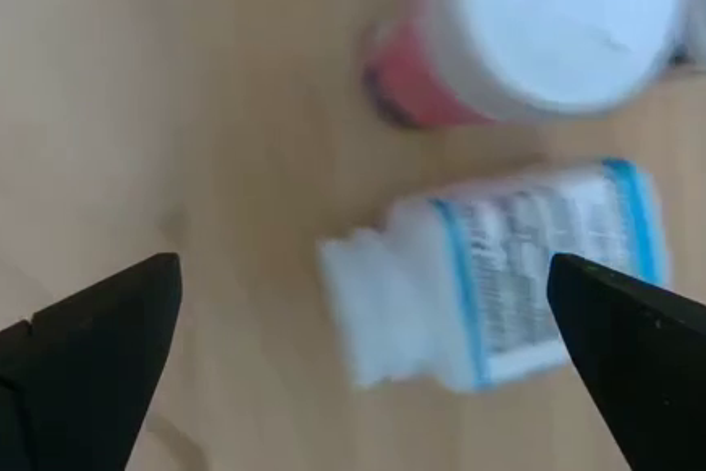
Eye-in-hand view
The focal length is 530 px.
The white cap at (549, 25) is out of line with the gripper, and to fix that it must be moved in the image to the left.
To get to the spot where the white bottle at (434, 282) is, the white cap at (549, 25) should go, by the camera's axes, 0.009 meters to the left, 0.047 meters down and 0.043 meters forward.
